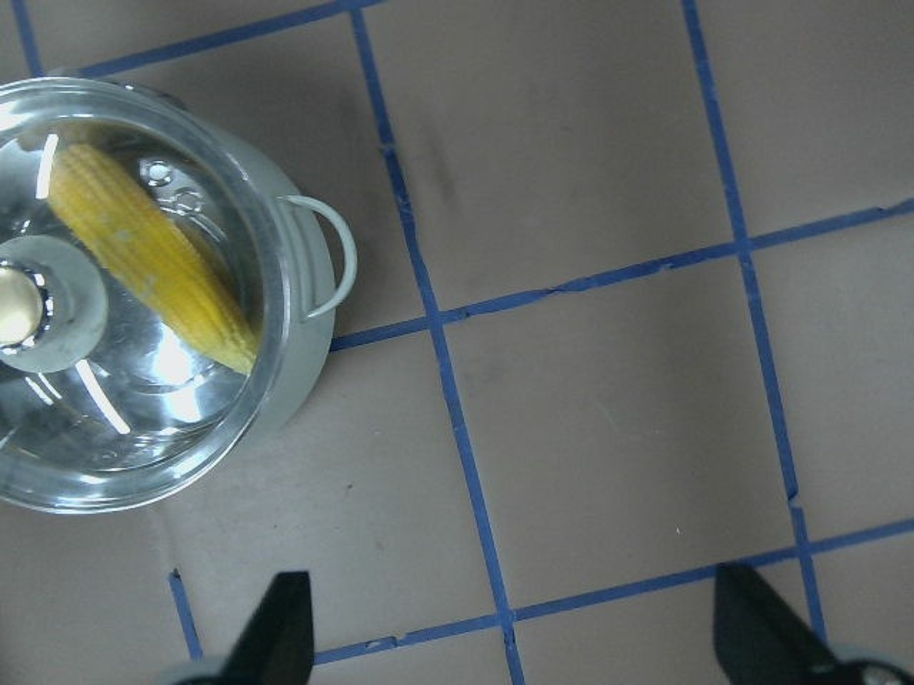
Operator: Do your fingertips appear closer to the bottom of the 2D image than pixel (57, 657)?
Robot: No.
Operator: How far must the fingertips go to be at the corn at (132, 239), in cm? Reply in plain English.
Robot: Measured at the fingertips, my distance to the corn at (132, 239) is 34.4 cm.
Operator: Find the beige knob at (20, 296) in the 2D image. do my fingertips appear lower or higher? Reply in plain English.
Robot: The fingertips are lower in the 2D image.
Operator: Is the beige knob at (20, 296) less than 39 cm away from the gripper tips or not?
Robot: yes
